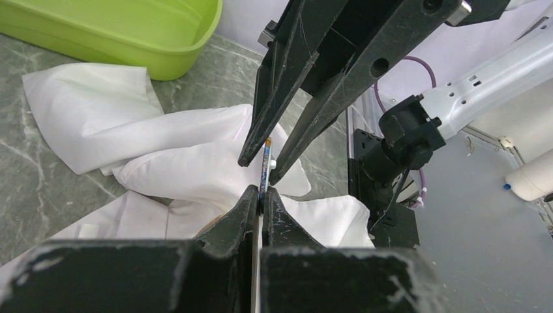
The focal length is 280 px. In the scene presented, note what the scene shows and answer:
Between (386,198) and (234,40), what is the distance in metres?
0.451

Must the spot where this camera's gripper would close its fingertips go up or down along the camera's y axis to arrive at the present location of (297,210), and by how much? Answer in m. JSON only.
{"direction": "down", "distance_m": 0.057}

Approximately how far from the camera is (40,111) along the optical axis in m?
0.326

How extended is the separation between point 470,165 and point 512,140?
30.4 centimetres

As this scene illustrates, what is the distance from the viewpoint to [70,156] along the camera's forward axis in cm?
31.4

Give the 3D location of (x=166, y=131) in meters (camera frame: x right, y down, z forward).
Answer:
(-0.123, -0.030, 0.317)

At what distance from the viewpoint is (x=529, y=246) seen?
1.814 feet

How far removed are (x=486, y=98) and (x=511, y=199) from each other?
427mm

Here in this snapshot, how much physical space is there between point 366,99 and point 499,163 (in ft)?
1.318

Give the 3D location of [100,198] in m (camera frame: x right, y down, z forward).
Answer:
(-0.198, 0.046, 0.316)

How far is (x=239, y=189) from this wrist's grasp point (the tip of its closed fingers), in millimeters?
167

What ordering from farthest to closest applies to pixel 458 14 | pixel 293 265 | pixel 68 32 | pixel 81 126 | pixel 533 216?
pixel 533 216
pixel 68 32
pixel 81 126
pixel 458 14
pixel 293 265

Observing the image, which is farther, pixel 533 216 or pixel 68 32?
pixel 533 216

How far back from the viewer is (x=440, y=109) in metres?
0.380

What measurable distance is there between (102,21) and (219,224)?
0.563 meters

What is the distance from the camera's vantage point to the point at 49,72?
348mm

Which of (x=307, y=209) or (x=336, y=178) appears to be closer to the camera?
(x=307, y=209)

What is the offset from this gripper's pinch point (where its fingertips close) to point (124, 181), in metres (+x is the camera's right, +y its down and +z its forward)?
(-0.166, 0.009, 0.171)

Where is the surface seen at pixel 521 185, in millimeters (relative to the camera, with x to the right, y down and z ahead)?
(566, 63, 640)

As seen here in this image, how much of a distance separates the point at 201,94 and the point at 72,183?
23.6 centimetres

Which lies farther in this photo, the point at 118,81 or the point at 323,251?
the point at 118,81

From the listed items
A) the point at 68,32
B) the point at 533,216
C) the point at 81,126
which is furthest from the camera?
the point at 533,216

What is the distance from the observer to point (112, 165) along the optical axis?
325 millimetres

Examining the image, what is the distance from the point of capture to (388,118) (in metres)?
0.424

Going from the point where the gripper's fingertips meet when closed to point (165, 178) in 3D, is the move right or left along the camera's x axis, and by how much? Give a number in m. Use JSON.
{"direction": "left", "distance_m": 0.114}

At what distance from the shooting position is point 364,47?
0.440ft

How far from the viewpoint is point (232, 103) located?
49.0 centimetres
